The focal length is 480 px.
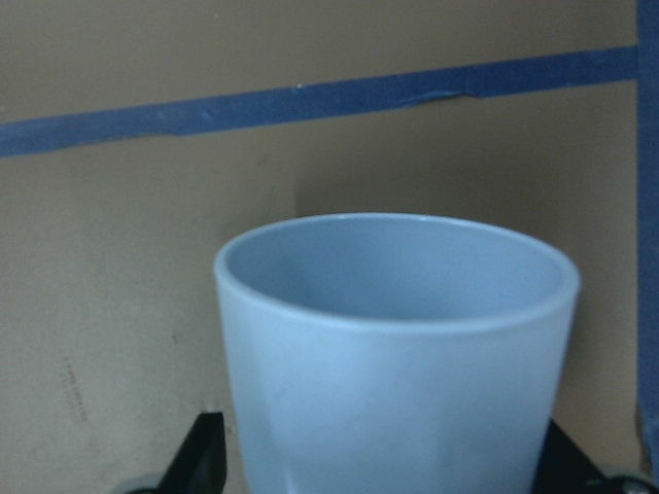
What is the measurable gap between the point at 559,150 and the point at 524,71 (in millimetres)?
26

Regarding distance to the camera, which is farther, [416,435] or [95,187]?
[95,187]

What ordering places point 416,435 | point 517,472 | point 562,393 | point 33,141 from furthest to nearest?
point 562,393, point 33,141, point 517,472, point 416,435

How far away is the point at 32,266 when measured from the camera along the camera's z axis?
0.480 feet

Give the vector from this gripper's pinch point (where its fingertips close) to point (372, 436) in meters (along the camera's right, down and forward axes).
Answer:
(-0.004, -0.020, -0.065)

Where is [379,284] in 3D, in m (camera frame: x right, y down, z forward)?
(0.015, 0.011, 0.145)

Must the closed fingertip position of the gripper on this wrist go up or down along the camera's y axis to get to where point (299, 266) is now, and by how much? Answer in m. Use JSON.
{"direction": "up", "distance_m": 0.053}

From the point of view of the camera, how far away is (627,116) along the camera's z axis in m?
0.145

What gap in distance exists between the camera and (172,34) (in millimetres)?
135

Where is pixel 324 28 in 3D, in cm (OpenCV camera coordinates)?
(-0.2, -6.3, 13.7)

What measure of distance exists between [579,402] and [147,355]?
14.5cm

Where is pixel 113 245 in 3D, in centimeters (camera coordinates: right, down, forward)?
(-6.6, -0.1, 14.6)

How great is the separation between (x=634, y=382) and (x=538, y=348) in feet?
0.217

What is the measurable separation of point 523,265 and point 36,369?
0.159 m

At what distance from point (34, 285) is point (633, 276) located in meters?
0.191

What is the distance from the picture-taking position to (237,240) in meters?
0.144

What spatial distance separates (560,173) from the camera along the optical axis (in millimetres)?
147

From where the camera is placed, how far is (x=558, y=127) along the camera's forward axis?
145 mm

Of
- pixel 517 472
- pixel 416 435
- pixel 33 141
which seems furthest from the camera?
pixel 33 141

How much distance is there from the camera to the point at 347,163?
0.144m

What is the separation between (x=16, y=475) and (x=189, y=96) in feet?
0.456

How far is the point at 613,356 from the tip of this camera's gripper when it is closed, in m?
0.086

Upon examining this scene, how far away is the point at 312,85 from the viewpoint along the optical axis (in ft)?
0.458

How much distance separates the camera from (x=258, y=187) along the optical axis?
145mm

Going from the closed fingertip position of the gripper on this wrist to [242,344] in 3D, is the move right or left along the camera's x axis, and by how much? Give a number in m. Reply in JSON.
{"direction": "left", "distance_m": 0.034}

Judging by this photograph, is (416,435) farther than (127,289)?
No
